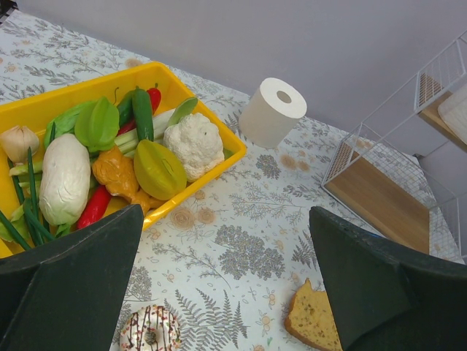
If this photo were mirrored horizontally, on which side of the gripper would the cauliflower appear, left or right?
Right.
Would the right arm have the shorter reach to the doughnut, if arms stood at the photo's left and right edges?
No.
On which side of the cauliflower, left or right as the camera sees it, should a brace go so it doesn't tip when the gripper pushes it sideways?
Left.
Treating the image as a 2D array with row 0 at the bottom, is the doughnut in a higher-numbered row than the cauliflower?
No.
